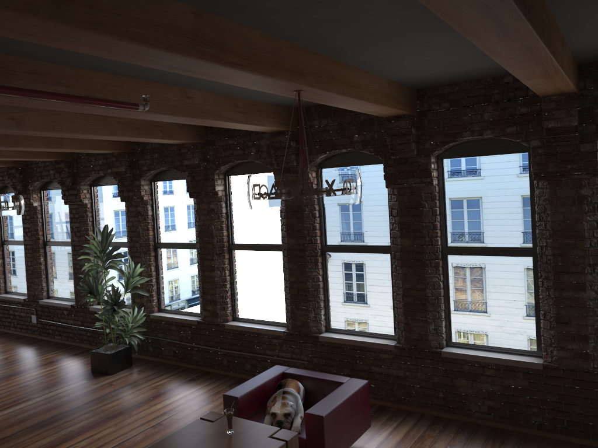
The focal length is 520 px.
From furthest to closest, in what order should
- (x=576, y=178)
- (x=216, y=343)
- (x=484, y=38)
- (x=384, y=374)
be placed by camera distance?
(x=216, y=343), (x=384, y=374), (x=576, y=178), (x=484, y=38)

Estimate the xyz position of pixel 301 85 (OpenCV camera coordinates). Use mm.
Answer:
(14, -766, 3451)

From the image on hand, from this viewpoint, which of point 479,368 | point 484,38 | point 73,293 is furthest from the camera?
point 73,293

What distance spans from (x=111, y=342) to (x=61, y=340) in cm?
136

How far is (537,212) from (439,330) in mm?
1569

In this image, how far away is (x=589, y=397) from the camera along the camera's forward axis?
15.2 ft

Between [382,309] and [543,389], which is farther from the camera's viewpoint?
[382,309]

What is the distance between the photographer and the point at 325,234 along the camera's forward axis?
6236 millimetres

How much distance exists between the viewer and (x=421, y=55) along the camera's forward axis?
3.90 metres

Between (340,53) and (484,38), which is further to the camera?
(340,53)

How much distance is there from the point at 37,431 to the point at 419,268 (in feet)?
14.5

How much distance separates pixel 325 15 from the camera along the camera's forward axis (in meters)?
2.86

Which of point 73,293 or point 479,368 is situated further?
point 73,293

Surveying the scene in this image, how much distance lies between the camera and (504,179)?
16.8ft

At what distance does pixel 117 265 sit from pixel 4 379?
229cm

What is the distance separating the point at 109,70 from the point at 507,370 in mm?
4451

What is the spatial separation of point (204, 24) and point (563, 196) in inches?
142

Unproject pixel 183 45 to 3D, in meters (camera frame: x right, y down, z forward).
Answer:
(-0.57, -0.76, 2.55)

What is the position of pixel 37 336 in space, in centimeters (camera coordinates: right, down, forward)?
(-474, 248, 938)

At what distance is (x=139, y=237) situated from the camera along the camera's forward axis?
7.78 meters

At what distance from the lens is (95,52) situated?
2403mm

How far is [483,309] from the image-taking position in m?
5.25

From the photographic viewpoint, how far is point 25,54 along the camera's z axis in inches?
130
